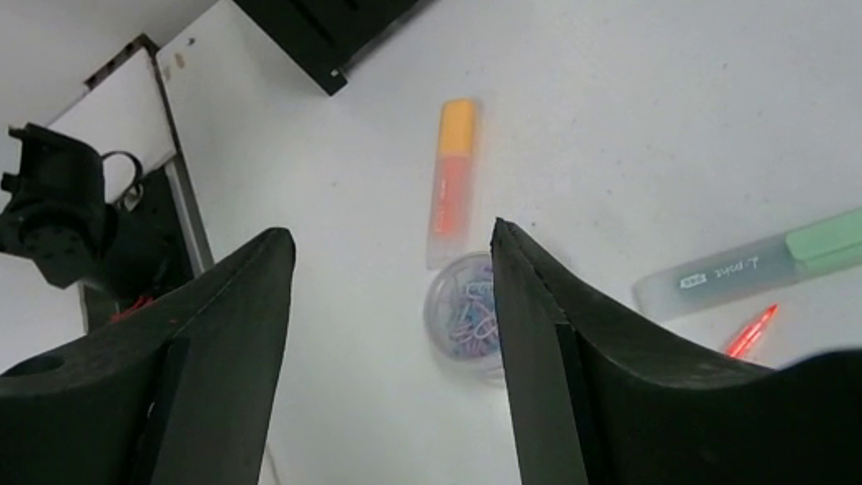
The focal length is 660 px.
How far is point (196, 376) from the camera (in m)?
0.083
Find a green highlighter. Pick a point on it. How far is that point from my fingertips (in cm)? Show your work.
Where the fingertips would meet: at (392, 238), depth: about 14.9 cm
Green highlighter: at (861, 236), depth: about 29.5 cm
Ahead = object depth - fingertip depth = 29.5 - 14.9 = 14.6 cm
Right of the fingertips: about 20.8 cm
Down from the fingertips: about 1.9 cm
Total distance = sqrt(ahead^2 + right^2 + down^2) = sqrt(14.6^2 + 20.8^2 + 1.9^2) = 25.5 cm
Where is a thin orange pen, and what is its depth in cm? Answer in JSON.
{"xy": [741, 344], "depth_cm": 30.4}
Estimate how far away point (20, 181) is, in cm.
41.5
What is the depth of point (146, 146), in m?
0.630
